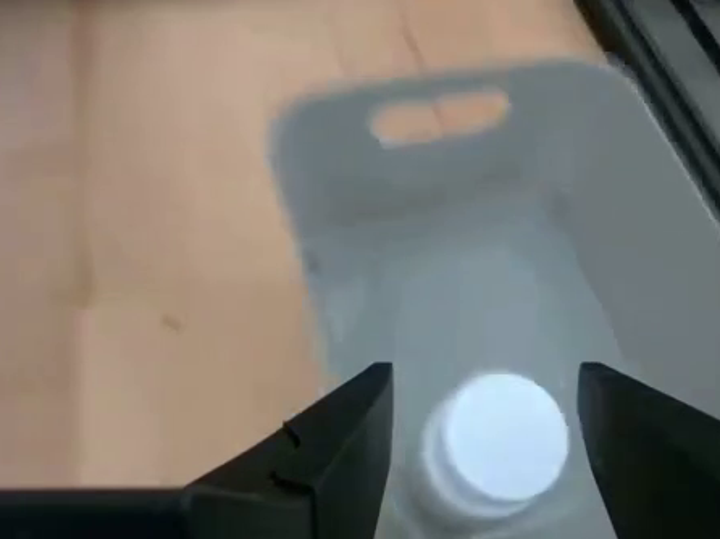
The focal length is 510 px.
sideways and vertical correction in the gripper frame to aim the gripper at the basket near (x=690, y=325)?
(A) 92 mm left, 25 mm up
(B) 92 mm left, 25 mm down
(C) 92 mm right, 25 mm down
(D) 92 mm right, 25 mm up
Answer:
(C) 92 mm right, 25 mm down
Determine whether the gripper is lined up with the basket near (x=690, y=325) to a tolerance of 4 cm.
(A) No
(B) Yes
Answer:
(A) No
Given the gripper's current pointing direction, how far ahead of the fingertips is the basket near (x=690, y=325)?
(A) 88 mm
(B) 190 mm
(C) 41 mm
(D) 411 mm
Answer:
(A) 88 mm
